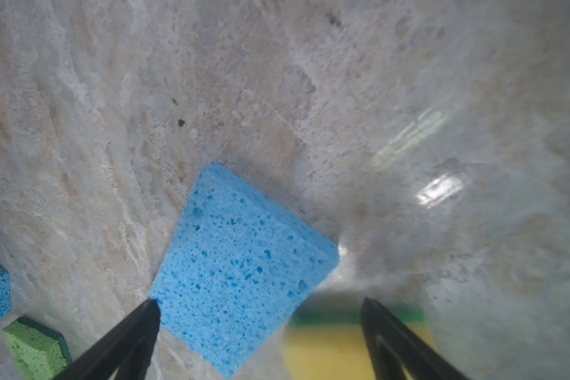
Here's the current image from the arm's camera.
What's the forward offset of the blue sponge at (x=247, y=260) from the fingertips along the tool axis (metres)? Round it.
0.02
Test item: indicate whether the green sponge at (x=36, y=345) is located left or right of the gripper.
left
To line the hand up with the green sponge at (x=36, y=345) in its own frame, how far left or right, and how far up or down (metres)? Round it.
0.23 to the left, then 0.15 down
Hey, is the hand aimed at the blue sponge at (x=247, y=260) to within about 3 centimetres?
Yes.
